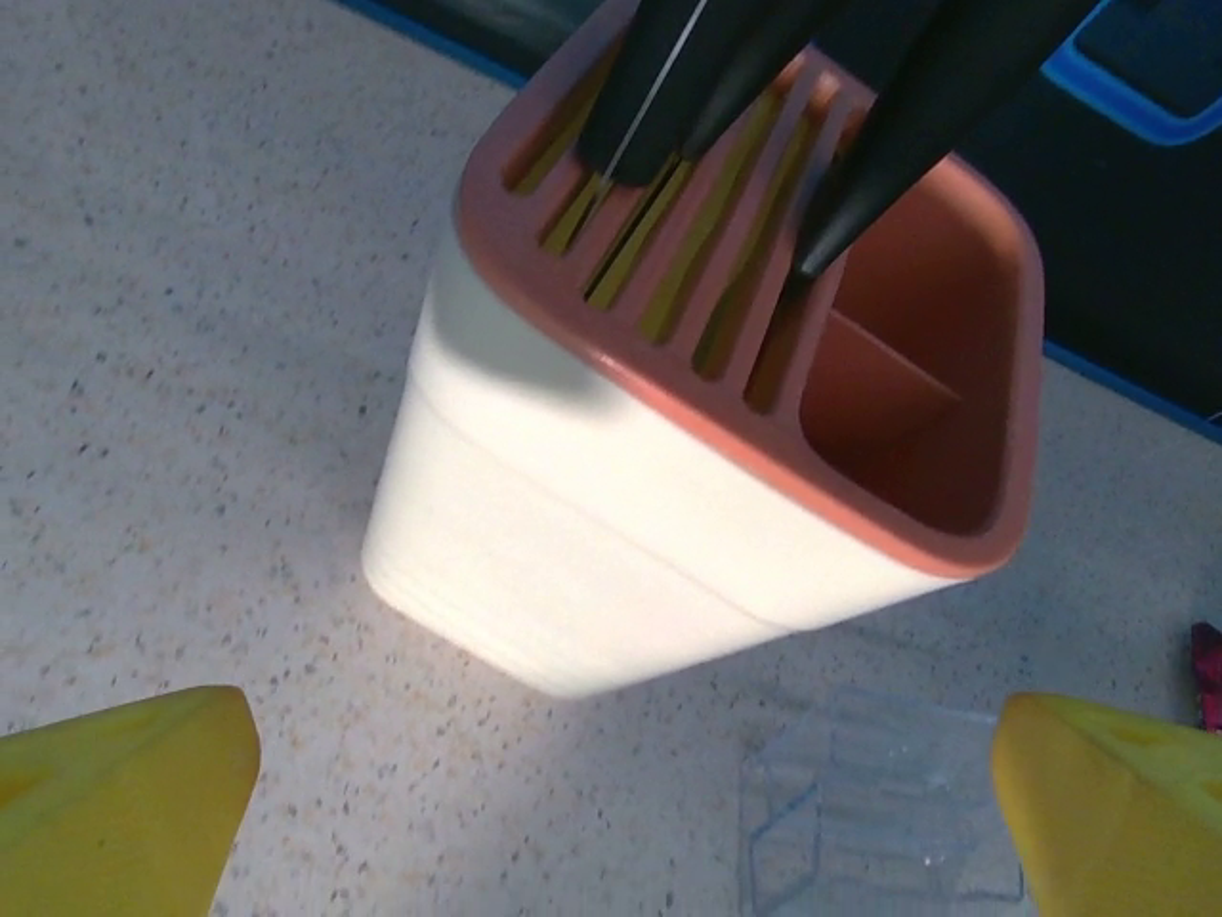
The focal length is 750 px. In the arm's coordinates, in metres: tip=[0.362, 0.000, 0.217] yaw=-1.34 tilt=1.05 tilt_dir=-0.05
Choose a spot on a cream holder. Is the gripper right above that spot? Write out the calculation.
Cream holder: at (631, 574)
Spot straight below the gripper: (369, 821)
Offset right in the picture ≈ 0.035 m
Offset up in the picture ≈ 0.050 m
Picture right, in the arm's axes = (cos(yaw), sin(yaw)) = (cos(-1.34), sin(-1.34)) = (0.229, -0.973)
Picture up, in the arm's axes = (-sin(yaw), cos(yaw)) = (0.973, 0.229)
Move = offset right × picture right + offset up × picture up = 0.035 × (0.229, -0.973) + 0.050 × (0.973, 0.229) = (0.057, -0.023) m
Goal = tip + move = (0.362, 0.000) + (0.057, -0.023) = (0.419, -0.023) m
Distance to move = √(0.057² + (-0.023)²) = 0.061 m
Lined up (within 0.02 m)? 0.061 ≥ 0.02, so no
